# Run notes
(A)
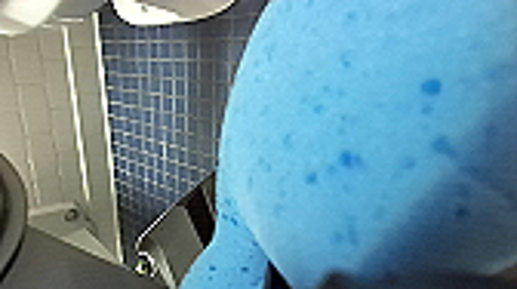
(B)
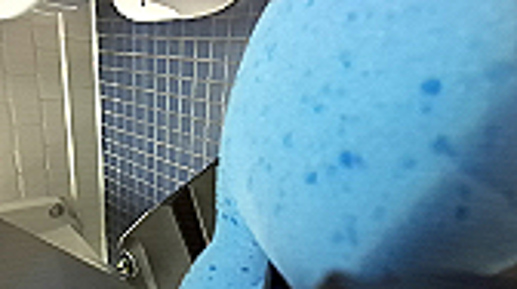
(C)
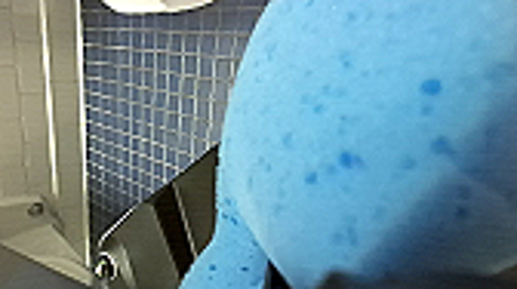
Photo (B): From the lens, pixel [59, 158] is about 94.6 cm away.
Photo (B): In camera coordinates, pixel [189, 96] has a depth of 74.8 cm.
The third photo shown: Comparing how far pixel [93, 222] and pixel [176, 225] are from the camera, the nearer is pixel [176, 225].
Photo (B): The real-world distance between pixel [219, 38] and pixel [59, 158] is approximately 73.2 cm.
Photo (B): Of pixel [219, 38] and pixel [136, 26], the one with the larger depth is pixel [136, 26].
